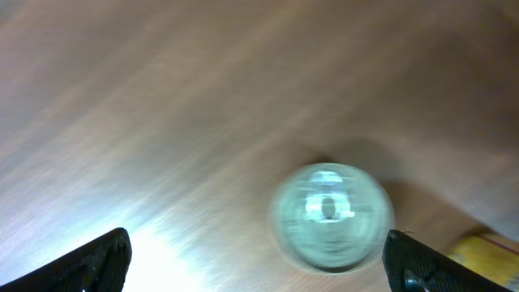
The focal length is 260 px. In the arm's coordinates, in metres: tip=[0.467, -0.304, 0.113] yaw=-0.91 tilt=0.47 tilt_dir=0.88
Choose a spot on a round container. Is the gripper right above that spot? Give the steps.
Round container: pixel (331, 216)
Going straight down, the gripper lands at: (273, 193)
Error right in the image ≈ 0.046 m
Error up in the image ≈ -0.016 m
Image right, in the arm's axes = (cos(yaw), sin(yaw)) = (cos(-0.91), sin(-0.91)) = (0.614, -0.790)
Image up, in the arm's axes = (-sin(yaw), cos(yaw)) = (0.790, 0.614)
Move = error right * image right + error up * image up = 0.046 * (0.614, -0.790) + (-0.016) * (0.790, 0.614) = (0.016, -0.046) m
Goal = tip + move = (0.467, -0.304) + (0.016, -0.046) = (0.483, -0.350) m
Distance to move = sqrt(0.016^2 + (-0.046)^2) = 0.049 m
Lined up (within 0.02 m)? 0.049 >= 0.02, so no
